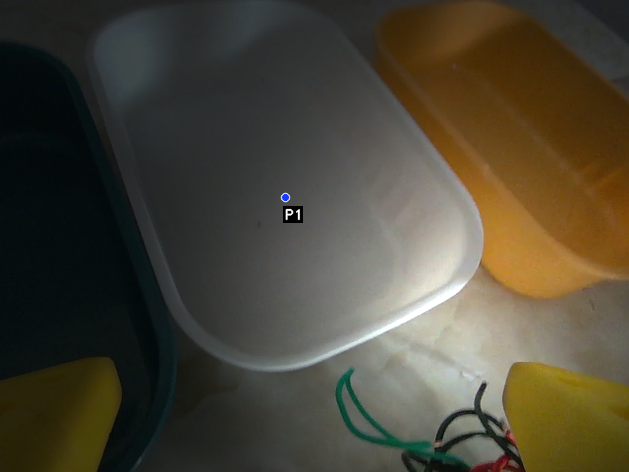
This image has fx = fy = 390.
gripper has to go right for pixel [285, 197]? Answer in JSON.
{"value": false}
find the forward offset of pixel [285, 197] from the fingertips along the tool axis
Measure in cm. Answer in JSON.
{"value_cm": 18.3}
